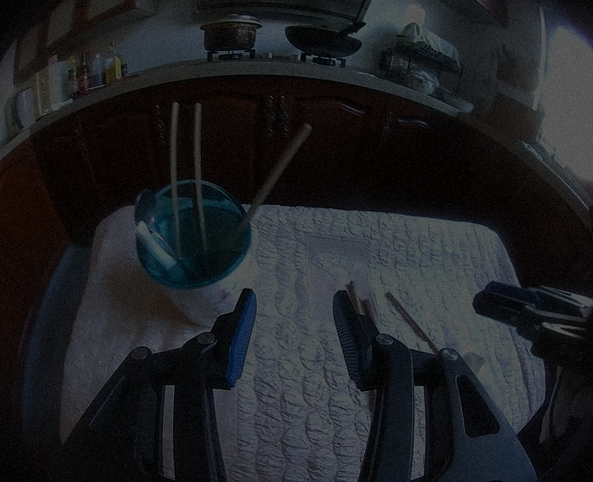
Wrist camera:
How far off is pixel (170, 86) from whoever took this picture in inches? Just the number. 21.3
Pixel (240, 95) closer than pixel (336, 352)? No
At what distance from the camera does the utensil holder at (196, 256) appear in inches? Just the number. 8.9
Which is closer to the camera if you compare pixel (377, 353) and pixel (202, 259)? pixel (377, 353)
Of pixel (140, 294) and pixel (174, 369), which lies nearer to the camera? pixel (174, 369)
